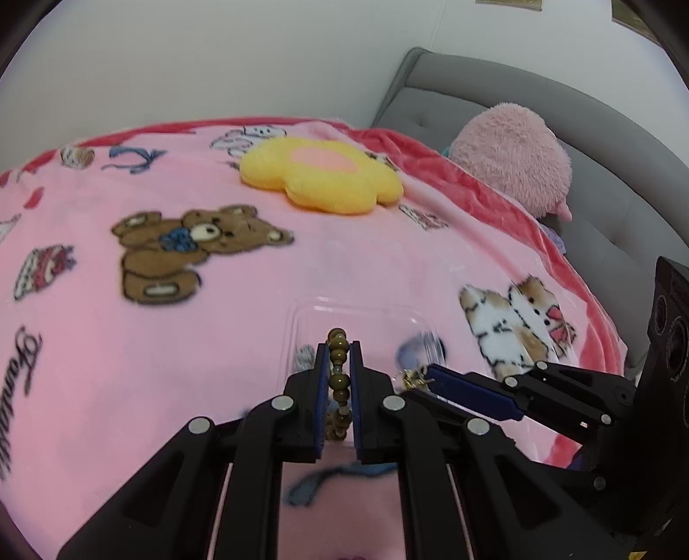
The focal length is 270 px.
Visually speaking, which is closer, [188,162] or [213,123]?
[188,162]

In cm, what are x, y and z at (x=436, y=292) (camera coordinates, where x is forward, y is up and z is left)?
(30.8, -1.5, -11.0)

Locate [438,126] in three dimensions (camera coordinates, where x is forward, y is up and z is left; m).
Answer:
(0.926, 0.633, -0.386)

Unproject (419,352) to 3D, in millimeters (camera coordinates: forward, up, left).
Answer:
(243, -69, -72)

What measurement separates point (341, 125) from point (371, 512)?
1124 mm

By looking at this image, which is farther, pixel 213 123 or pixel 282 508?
pixel 213 123

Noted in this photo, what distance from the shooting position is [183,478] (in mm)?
43

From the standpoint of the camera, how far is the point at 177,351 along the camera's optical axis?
7.00 inches

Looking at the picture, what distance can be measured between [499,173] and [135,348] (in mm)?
849

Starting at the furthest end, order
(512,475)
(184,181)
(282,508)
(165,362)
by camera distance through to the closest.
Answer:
(184,181)
(165,362)
(282,508)
(512,475)

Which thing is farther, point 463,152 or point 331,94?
point 331,94

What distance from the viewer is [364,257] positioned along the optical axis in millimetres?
331

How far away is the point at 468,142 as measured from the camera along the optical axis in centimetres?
69.2

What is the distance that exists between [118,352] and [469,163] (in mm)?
879

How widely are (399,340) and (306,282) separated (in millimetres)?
111

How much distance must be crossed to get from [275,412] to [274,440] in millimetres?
10

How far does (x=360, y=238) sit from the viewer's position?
0.361 metres

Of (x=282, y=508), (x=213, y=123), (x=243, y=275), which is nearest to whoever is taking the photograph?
(x=282, y=508)

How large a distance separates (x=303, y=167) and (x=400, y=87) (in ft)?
3.748

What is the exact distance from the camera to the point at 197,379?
0.169 m

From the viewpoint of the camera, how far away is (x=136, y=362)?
0.509ft

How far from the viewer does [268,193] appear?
1.383 feet

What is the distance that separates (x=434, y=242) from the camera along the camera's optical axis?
41.7 centimetres
